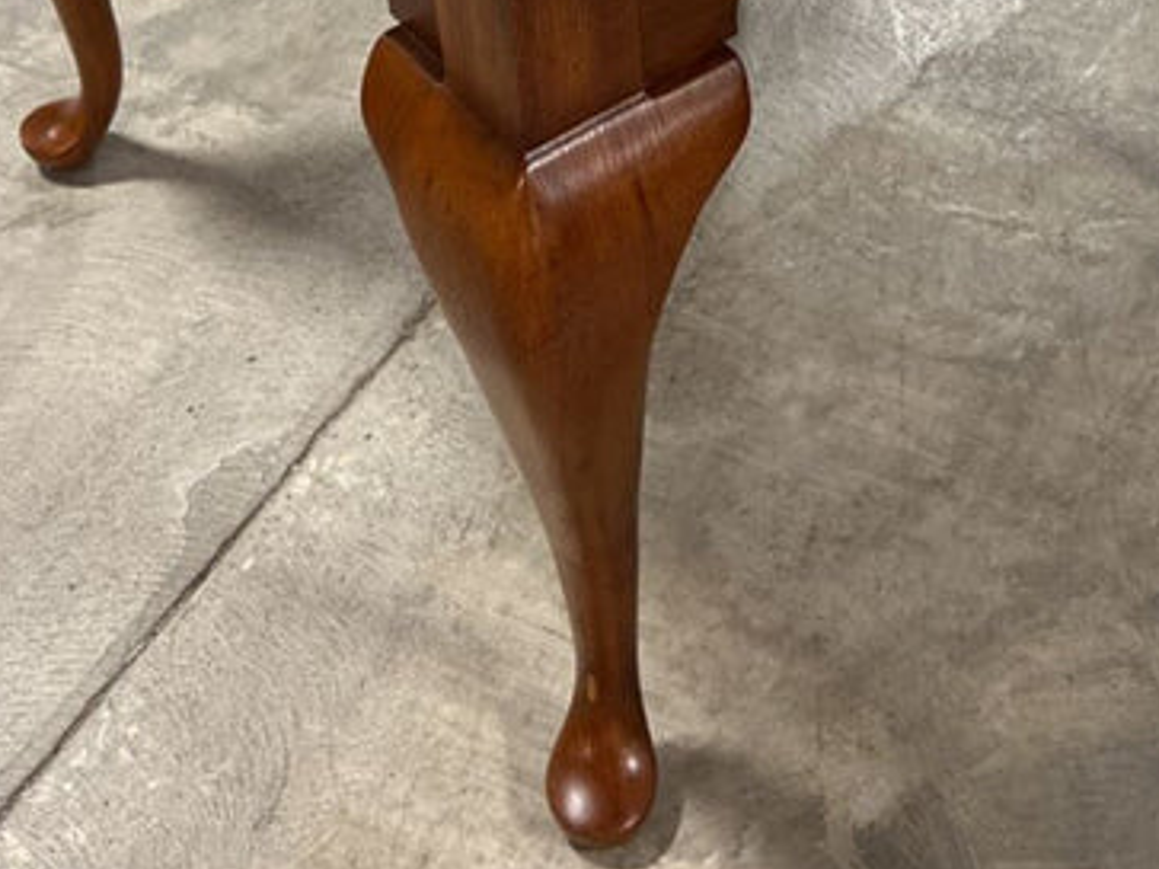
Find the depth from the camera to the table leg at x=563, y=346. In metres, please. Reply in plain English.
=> The depth of the table leg at x=563, y=346 is 1.25 m.
